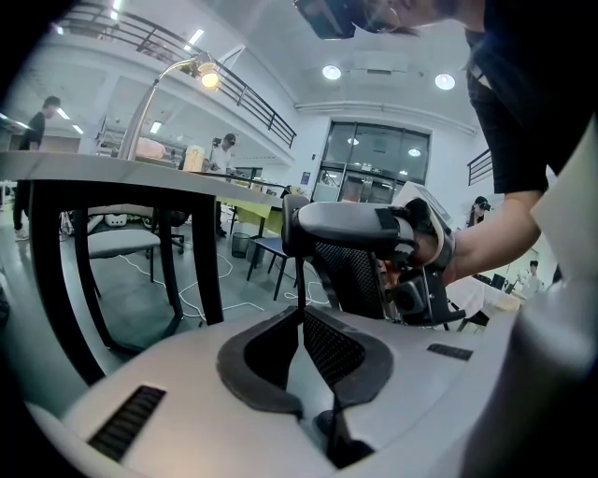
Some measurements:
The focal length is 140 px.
From the lens, pixel (275, 218) is about 189 centimetres away.
In the real scene, pixel (267, 295) and pixel (263, 125) are separated by 430 centimetres, point to point.
Pixel (378, 119) has a depth from the camera of 323 centimetres.
The scene depth at pixel (265, 247) is 103 centimetres.
From where the picture was taken, pixel (267, 295) is about 110 centimetres away.
From pixel (408, 173) to pixel (263, 139) it is 421 centimetres.
Pixel (408, 173) is at a depth of 334 centimetres.
Pixel (265, 247) and pixel (275, 218) are 93 centimetres apart.
